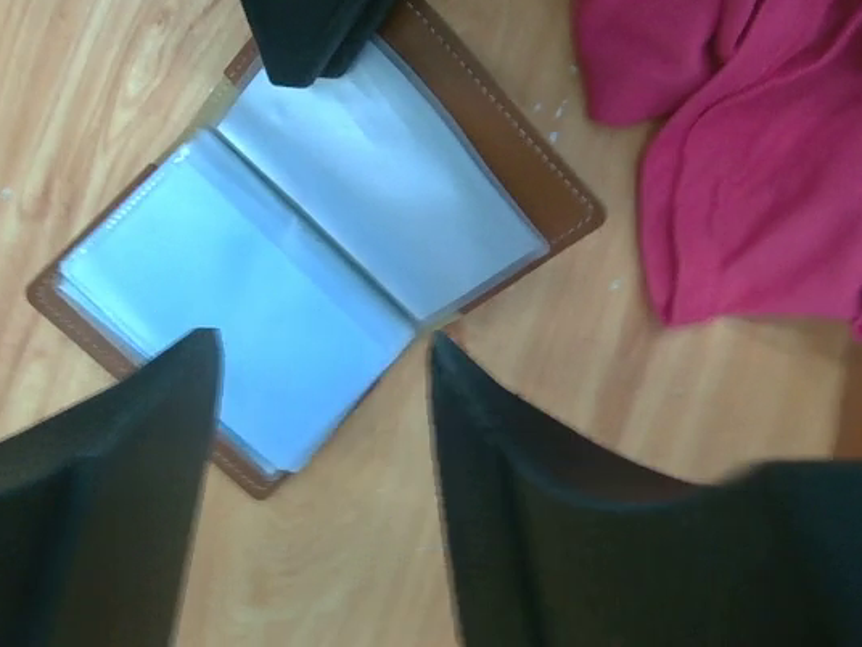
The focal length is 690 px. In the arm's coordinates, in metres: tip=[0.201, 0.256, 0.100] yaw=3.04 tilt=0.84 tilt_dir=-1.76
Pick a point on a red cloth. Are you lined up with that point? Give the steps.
Red cloth: at (803, 4)
Spot straight below the gripper: (304, 312)
Offset right in the image ≈ 0.150 m
Offset up in the image ≈ 0.096 m
Image right, in the arm's axes = (cos(yaw), sin(yaw)) = (cos(3.04), sin(3.04)) = (-0.995, 0.101)
Image up, in the arm's axes = (-sin(yaw), cos(yaw)) = (-0.101, -0.995)
Move = offset right × image right + offset up × image up = 0.150 × (-0.995, 0.101) + 0.096 × (-0.101, -0.995) = (-0.159, -0.080) m
New position = tip + move = (0.201, 0.256) + (-0.159, -0.080) = (0.042, 0.176) m
Length of the move = √((-0.159)² + (-0.080)²) = 0.178 m
Lined up (within 0.02 m)? 0.178 ≥ 0.02, so no
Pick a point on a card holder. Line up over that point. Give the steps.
Card holder: at (552, 197)
Spot straight below the gripper: (304, 312)
Offset right in the image ≈ 0.063 m
Offset up in the image ≈ 0.035 m
Image right, in the arm's axes = (cos(yaw), sin(yaw)) = (cos(3.04), sin(3.04)) = (-0.995, 0.101)
Image up, in the arm's axes = (-sin(yaw), cos(yaw)) = (-0.101, -0.995)
Move = offset right × image right + offset up × image up = 0.063 × (-0.995, 0.101) + 0.035 × (-0.101, -0.995) = (-0.066, -0.028) m
New position = tip + move = (0.201, 0.256) + (-0.066, -0.028) = (0.135, 0.228) m
Length of the move = √((-0.066)² + (-0.028)²) = 0.072 m
Lined up already (within 0.02 m)? 0.072 ≥ 0.02, so no
